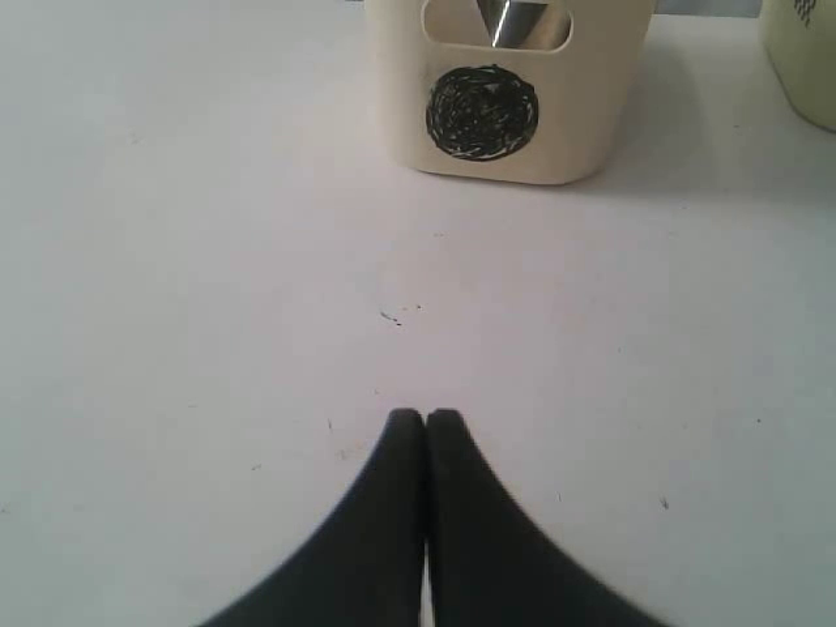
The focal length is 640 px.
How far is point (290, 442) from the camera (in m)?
0.275
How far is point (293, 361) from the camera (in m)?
0.310
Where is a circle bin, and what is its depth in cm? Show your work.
Pixel: (527, 111)
Opposite edges: (380, 92), (627, 92)
Size in pixels = 627 − 380 = 247 px
Real size ≈ 14.8 cm
Distance from the camera = focal length × real size / size in pixels = 640 × 14.8 / 247 = 38.3 cm
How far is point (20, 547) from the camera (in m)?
0.240
